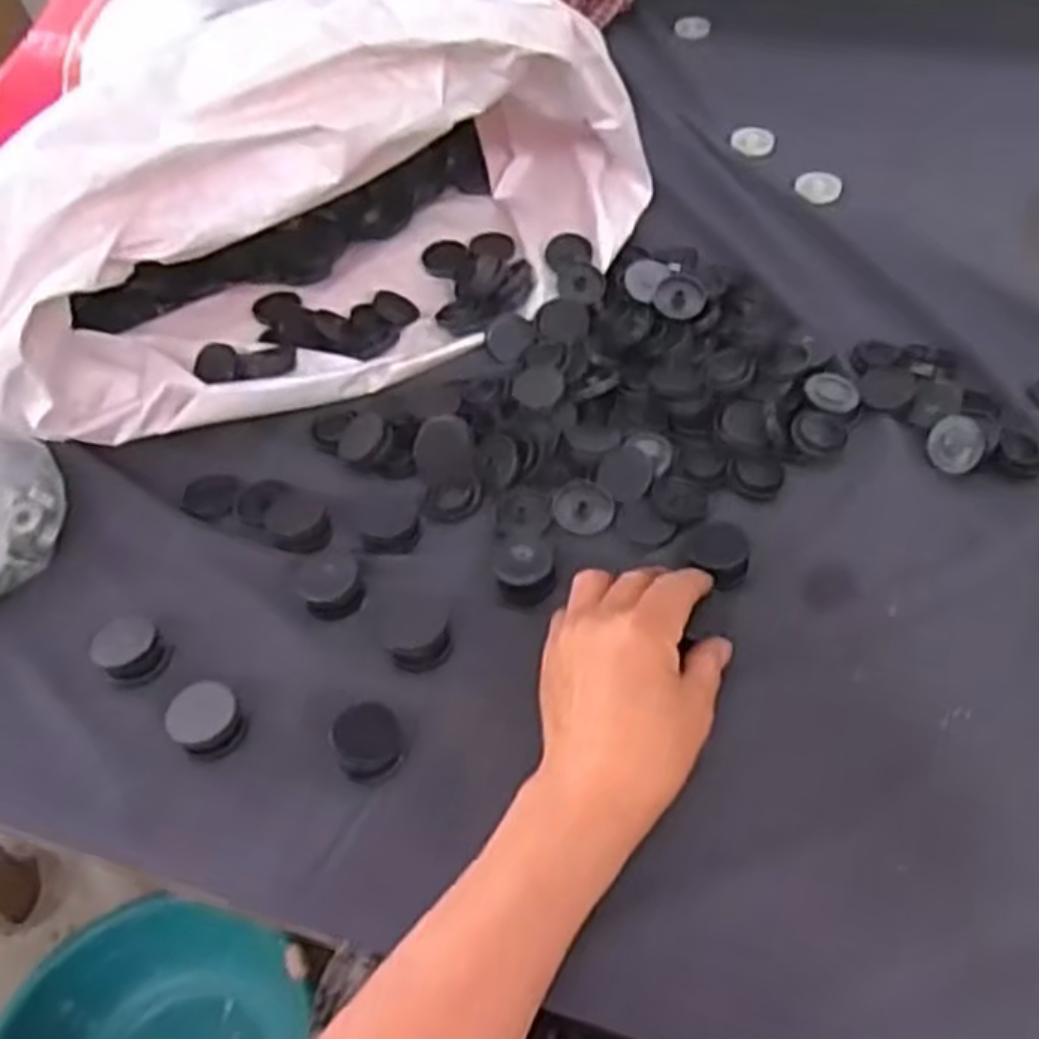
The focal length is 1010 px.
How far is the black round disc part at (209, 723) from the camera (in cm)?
48.5
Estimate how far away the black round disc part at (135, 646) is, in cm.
51.9
